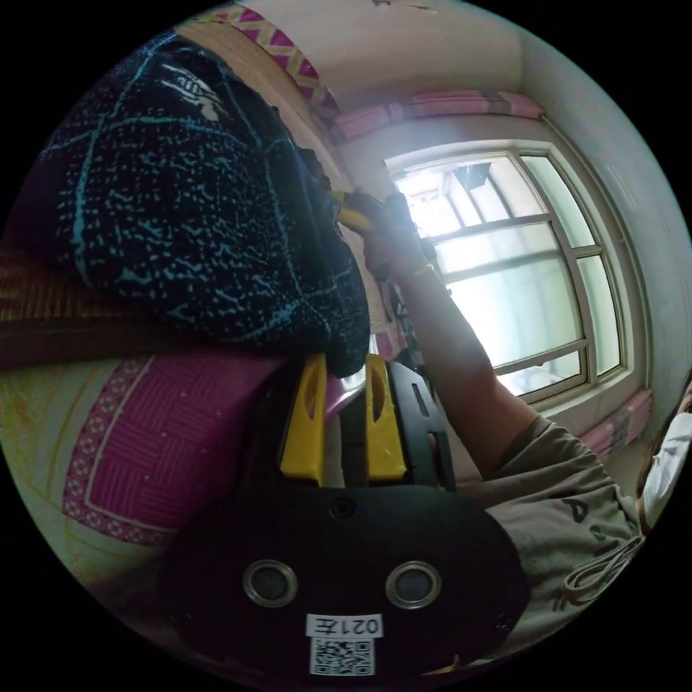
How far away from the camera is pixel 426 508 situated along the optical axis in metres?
0.045

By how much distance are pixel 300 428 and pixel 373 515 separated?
0.140ft

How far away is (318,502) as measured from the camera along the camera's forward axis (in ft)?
0.154

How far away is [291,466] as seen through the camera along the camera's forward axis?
6.2 centimetres

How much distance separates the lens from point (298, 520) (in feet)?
0.138

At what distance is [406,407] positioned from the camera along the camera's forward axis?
84 millimetres

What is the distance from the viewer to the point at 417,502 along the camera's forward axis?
0.153 feet

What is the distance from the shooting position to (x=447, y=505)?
4.5 cm

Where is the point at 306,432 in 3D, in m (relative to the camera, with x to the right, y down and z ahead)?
(-0.016, 0.030, 0.074)

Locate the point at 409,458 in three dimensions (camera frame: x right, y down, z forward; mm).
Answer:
(21, 37, 65)

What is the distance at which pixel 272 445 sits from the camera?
6.8 cm

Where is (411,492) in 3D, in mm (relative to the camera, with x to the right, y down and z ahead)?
(18, 40, 49)

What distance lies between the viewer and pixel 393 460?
0.065m
